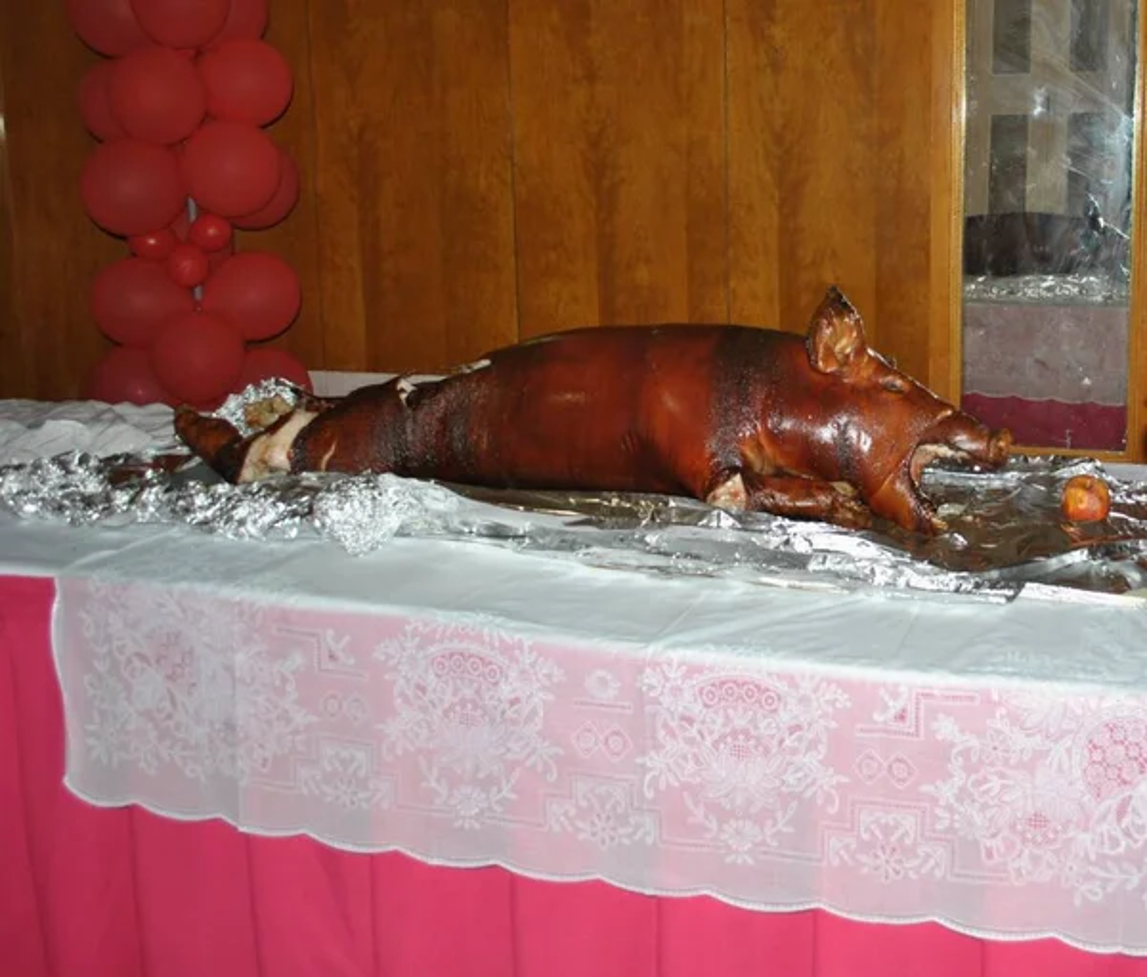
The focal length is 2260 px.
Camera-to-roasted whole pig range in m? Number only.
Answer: 2.95
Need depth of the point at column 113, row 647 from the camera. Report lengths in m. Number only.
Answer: 2.72
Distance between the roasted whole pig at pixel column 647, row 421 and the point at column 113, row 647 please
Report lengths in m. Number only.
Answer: 0.74
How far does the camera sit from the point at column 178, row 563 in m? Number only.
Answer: 2.76
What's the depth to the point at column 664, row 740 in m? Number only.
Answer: 2.46
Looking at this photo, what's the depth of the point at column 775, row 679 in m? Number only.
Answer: 2.42
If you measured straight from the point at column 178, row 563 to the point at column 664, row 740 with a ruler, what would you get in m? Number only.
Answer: 0.68
